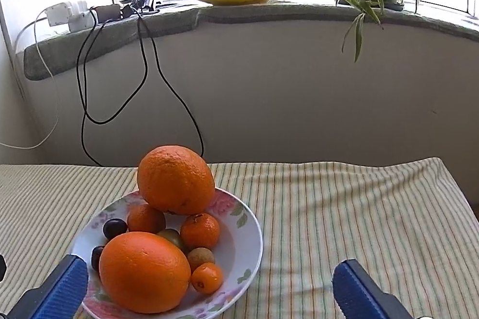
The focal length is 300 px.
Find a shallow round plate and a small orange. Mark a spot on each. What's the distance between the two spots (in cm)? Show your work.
Shallow round plate: pixel (239, 248), depth ≈ 25.7 cm
Small orange: pixel (207, 276), depth ≈ 22.2 cm
Offset in the image plane ≈ 3.2 cm
Depth offset = 25.7 - 22.2 = 3.5 cm
Straight-line distance = √(offset in the image plane² + depth offset²) = √(3.2² + 3.5²) = 4.7 cm
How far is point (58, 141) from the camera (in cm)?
66.0
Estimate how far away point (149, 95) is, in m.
0.556
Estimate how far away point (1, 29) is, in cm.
51.1
